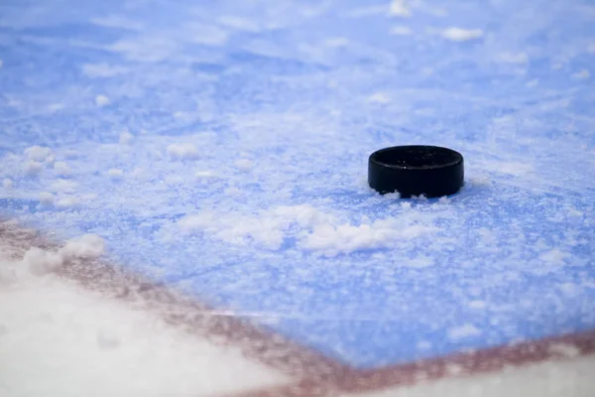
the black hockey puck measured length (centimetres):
8
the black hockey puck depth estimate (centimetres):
94
